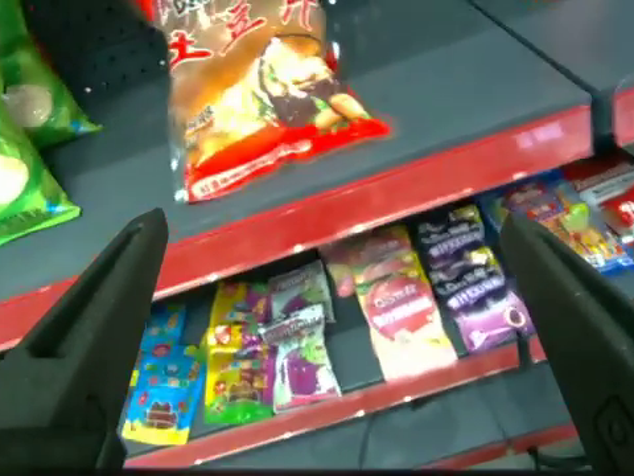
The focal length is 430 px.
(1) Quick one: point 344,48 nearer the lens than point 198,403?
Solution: Yes
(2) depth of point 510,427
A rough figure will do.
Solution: About 92 centimetres from the camera.
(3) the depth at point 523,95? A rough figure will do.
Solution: Maybe 35 centimetres.
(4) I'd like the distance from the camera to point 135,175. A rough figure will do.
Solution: Looks like 41 centimetres.
